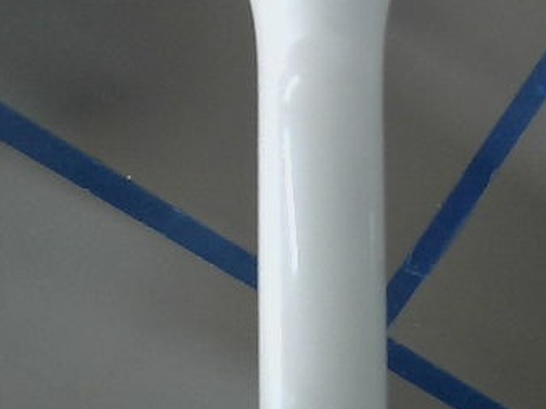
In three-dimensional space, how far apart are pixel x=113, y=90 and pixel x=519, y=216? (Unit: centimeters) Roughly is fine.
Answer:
Straight line: 14 centimeters.
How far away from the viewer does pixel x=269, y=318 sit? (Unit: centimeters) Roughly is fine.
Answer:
Roughly 14 centimeters from the viewpoint.
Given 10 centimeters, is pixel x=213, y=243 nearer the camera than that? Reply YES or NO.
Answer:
NO
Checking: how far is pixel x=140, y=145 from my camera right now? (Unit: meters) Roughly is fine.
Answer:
Pixel x=140, y=145 sits about 0.23 meters away.
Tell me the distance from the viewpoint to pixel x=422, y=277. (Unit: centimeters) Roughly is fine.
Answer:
I'd estimate 25 centimeters.
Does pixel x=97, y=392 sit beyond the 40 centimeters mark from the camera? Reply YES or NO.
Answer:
NO
